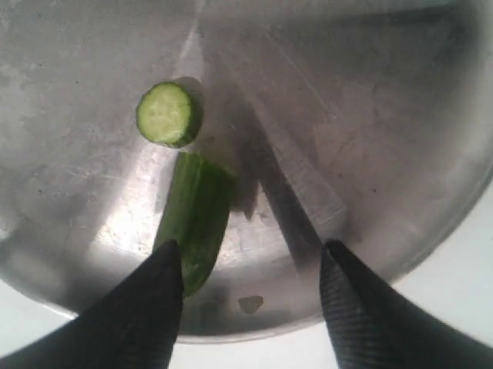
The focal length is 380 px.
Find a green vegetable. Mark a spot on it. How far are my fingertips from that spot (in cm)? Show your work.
Where the fingertips would meet: at (250, 268), depth ≈ 12.0 cm
Green vegetable: at (196, 214), depth ≈ 13.3 cm
Ahead = object depth − fingertip depth = 13.3 − 12.0 = 1.3 cm
Right of the fingertips ≈ -1.9 cm
Down from the fingertips ≈ -1.5 cm
Total distance = √(ahead² + right² + down²) = √(1.3² + (-1.9)² + (-1.5)²) = 2.7 cm
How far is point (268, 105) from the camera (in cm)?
15.8
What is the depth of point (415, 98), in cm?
15.5
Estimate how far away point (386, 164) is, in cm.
15.7
